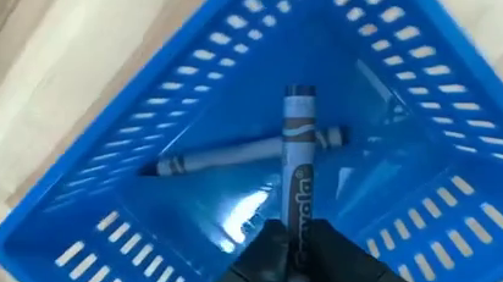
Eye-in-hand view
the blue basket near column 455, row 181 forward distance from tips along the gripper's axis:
0.05 meters
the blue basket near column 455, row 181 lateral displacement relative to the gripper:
0.07 meters right
